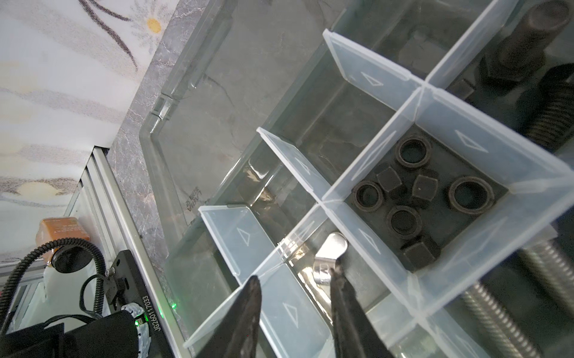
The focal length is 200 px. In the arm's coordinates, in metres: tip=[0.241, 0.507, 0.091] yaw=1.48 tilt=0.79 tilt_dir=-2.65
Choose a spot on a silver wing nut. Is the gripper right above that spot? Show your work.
Silver wing nut: pixel (330, 251)
Spot straight below the gripper: (330, 260)
Error right in the picture ≈ -0.001 m
Error up in the picture ≈ 0.006 m
Picture right, in the arm's axes = (cos(yaw), sin(yaw)) = (cos(1.48), sin(1.48)) = (0.091, 0.996)
Picture up, in the arm's axes = (-sin(yaw), cos(yaw)) = (-0.996, 0.091)
Move = error right × picture right + error up × picture up = -0.001 × (0.091, 0.996) + 0.006 × (-0.996, 0.091) = (-0.006, 0.000) m
New position = tip + move = (0.241, 0.507) + (-0.006, 0.000) = (0.235, 0.507) m
Length of the move = √((-0.006)² + 0.000²) = 0.006 m
Lined up (within 0.02 m)? 0.006 < 0.02, so yes
